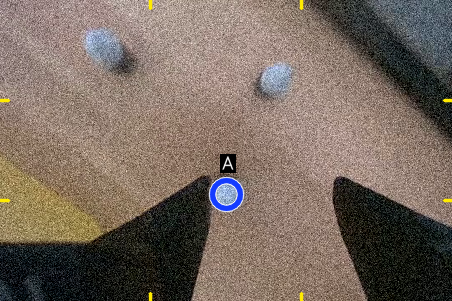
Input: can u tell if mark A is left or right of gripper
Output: Left
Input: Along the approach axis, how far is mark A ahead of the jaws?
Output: 0.054 meters
